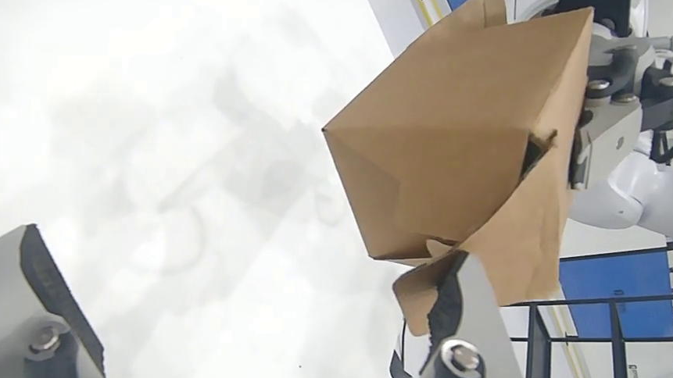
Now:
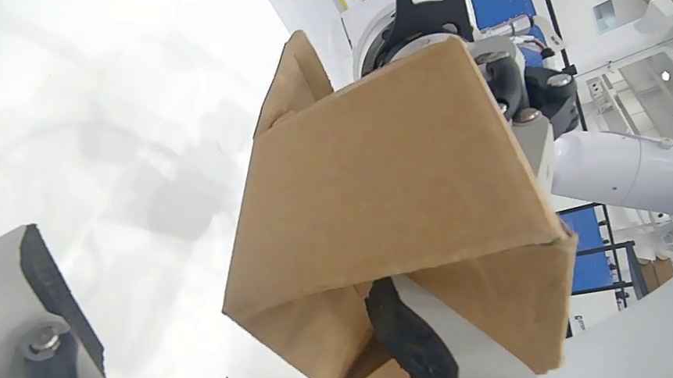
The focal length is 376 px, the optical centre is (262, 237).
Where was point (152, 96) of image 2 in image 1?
[259, 80]
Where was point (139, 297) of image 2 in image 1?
[232, 273]
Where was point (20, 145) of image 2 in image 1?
[146, 112]
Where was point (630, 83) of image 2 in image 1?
out of view
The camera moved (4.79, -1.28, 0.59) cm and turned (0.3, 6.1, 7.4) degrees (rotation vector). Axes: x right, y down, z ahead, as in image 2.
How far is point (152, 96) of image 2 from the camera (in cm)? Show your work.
Same point in image 1: (259, 80)
Lens distortion: small
With the camera's turn undone = (259, 80) rotated by (-0.3, -6.1, -7.4) degrees = (199, 85)
Parallax in x = 199 − 152 = 47 px
Pixels from centre = 199 − 262 = -63 px
Depth = (focal length × move right − pixels from centre × move ahead) ÷ parallax = (376 × 4.79 − (-63) × 0.59) ÷ 47 = (1801.04 − (-37.17)) ÷ 47 = 1838.21 ÷ 47 = 39.1 cm
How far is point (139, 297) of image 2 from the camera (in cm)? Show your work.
Same point in image 1: (232, 273)
Lens distortion: small
With the camera's turn undone = (232, 273) rotated by (-0.3, -6.1, -7.4) degrees = (196, 282)
Parallax in x = 196 − 139 = 57 px
Pixels from centre = 196 − 262 = -66 px
Depth = (focal length × move right − pixels from centre × move ahead) ÷ parallax = (376 × 4.79 − (-66) × 0.59) ÷ 57 = (1801.04 − (-38.94)) ÷ 57 = 1839.98 ÷ 57 = 32.3 cm
